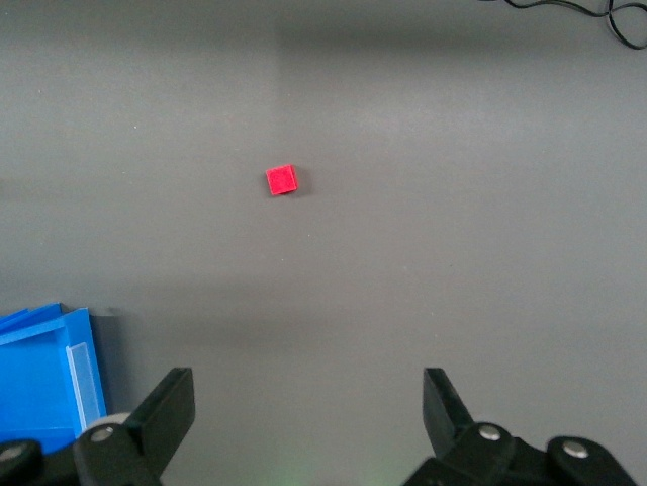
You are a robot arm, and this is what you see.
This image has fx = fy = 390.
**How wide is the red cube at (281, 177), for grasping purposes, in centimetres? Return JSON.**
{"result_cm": 4.1}

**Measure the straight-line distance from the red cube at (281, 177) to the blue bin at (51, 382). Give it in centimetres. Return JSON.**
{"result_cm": 48.9}

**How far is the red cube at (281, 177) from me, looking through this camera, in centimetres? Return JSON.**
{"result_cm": 57.5}

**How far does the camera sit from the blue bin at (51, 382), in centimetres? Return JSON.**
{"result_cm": 61.4}

